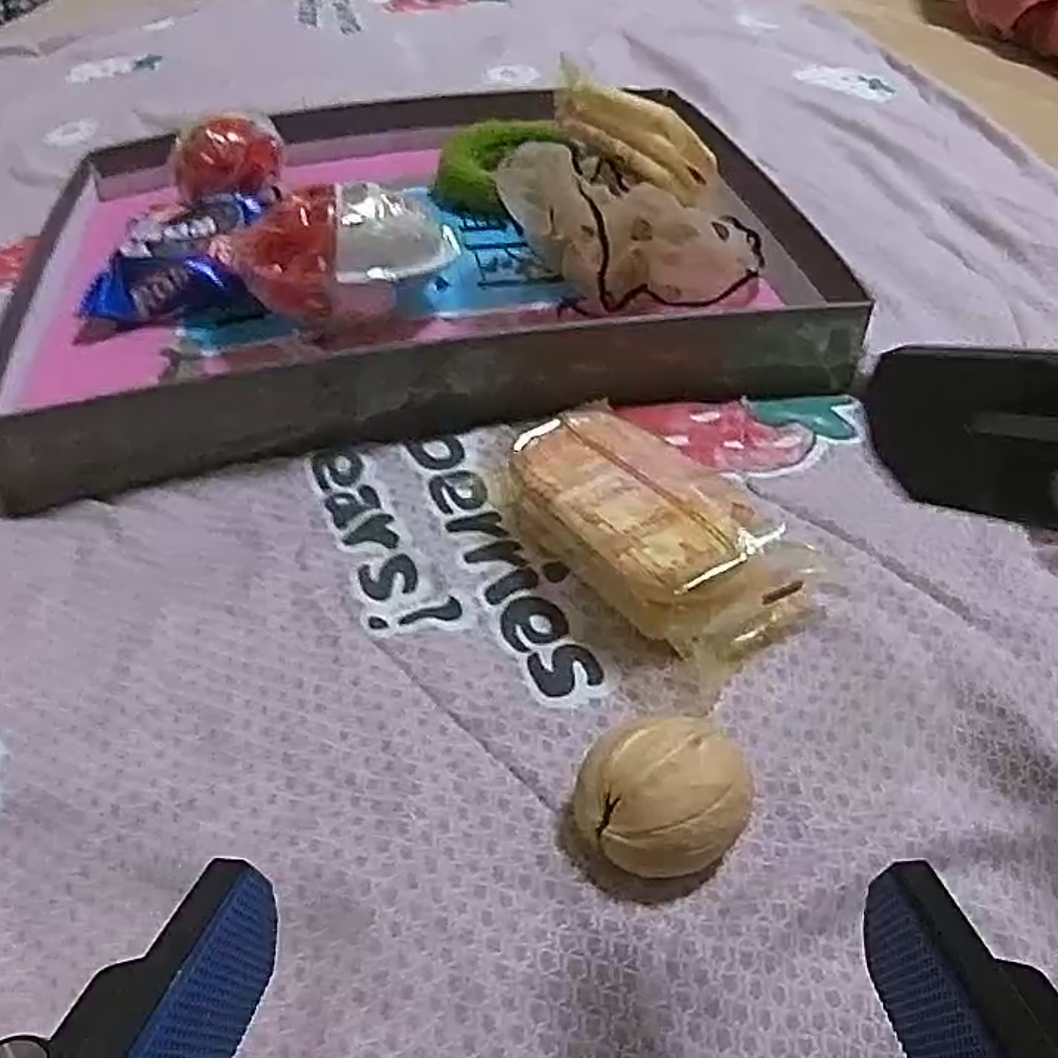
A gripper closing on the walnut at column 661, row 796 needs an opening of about 0.036 m.
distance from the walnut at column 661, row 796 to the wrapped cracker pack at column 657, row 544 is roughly 0.065 m
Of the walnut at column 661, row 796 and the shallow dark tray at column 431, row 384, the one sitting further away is the shallow dark tray.
